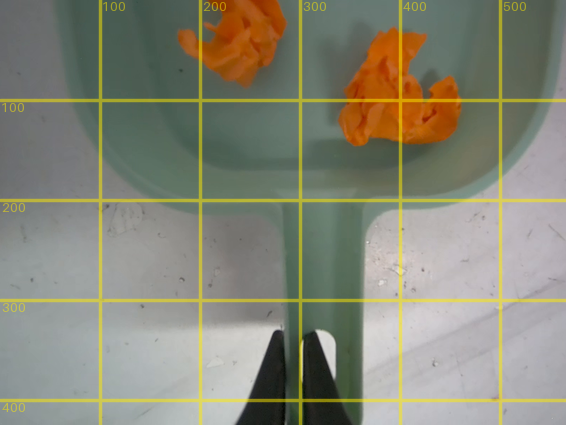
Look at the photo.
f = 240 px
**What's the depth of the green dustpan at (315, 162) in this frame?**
9.9 centimeters.

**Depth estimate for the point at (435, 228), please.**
10.7 centimeters.

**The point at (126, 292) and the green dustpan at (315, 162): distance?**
10.5 centimeters.

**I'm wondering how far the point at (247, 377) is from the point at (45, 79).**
15.2 centimeters.

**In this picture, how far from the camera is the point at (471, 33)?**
8.6 centimeters.

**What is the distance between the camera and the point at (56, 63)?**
9.6 centimeters.

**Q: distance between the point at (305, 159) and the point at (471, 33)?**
7.6 centimeters.

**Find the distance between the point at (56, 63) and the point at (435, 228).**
16.9 centimeters.

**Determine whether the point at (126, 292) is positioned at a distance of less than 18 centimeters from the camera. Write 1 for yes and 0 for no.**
1

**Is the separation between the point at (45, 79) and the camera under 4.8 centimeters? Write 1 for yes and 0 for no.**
0

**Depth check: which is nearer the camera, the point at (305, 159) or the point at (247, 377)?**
The point at (305, 159).

